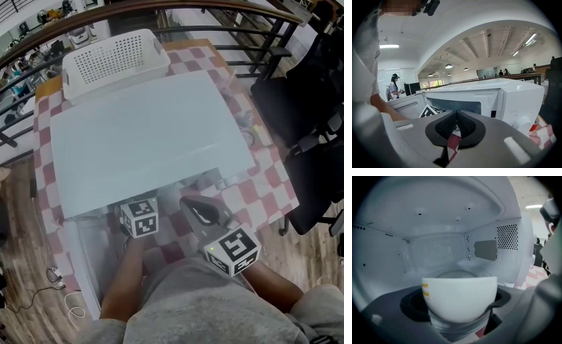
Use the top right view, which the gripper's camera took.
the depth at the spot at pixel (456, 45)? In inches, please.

114.5

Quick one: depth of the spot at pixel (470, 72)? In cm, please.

583.4

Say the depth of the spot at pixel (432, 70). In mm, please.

5606

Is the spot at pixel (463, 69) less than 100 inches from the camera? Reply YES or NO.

NO

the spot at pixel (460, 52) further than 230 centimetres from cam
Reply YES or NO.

YES

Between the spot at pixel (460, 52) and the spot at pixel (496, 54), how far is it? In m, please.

4.238

